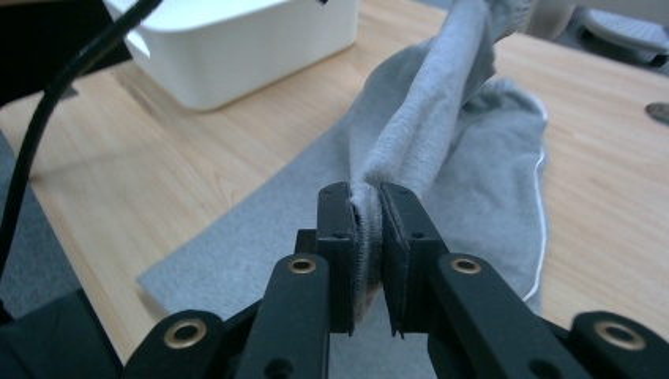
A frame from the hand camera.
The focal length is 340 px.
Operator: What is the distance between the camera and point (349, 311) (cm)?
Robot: roughly 8.1 cm
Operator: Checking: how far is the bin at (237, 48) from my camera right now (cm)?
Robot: roughly 34.9 cm
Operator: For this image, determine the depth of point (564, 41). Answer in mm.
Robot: roughly 1714 mm
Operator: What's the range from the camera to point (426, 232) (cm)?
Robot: roughly 7.8 cm
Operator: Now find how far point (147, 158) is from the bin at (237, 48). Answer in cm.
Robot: roughly 14.2 cm
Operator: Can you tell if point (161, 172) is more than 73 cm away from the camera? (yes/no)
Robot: no
